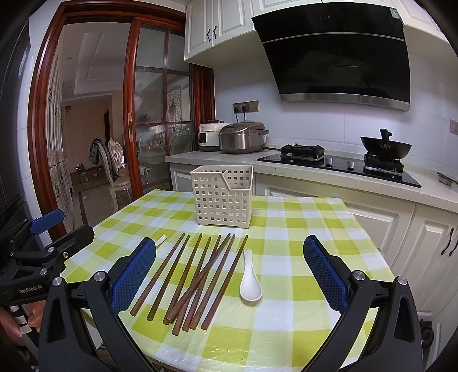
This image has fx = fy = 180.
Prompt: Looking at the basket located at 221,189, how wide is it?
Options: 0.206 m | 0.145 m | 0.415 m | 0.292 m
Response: 0.145 m

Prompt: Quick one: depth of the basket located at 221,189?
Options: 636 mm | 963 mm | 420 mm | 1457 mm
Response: 420 mm

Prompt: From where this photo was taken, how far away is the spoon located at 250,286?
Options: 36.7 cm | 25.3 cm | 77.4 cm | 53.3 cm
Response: 25.3 cm

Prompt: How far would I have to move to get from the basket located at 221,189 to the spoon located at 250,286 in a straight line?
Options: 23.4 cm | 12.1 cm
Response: 23.4 cm

